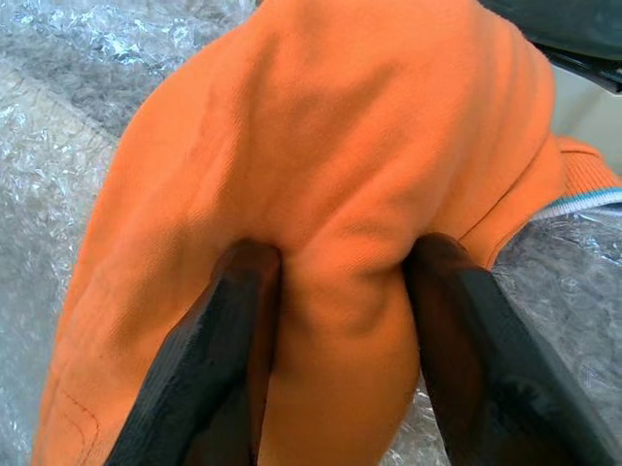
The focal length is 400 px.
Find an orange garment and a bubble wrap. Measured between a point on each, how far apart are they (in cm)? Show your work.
Orange garment: pixel (340, 130), depth: about 8.5 cm
Bubble wrap: pixel (83, 60), depth: about 13.8 cm
Difference across the image: about 9.4 cm
Depth difference = 13.8 - 8.5 = 5.3 cm
Total distance = sqrt(difference across the image^2 + depth difference^2) = sqrt(9.4^2 + 5.3^2) = 10.8 cm
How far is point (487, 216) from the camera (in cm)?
9.9
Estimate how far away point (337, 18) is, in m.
0.09
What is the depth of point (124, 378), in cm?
9.4
